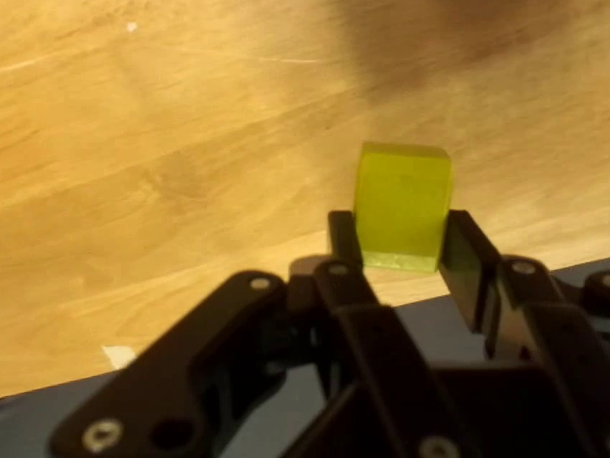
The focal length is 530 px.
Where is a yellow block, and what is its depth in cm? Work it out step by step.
Location: (403, 203)
Endpoints: (355, 203), (447, 211)
Size in the image = sqrt((447 - 355)^2 + (211 - 203)^2) = 92 px
True size: about 2.8 cm
Depth = focal length * true size / size in the image = 530 * 2.8 / 92 = 16.1 cm
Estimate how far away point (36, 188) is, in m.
0.312
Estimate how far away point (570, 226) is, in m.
0.292
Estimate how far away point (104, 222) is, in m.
0.321
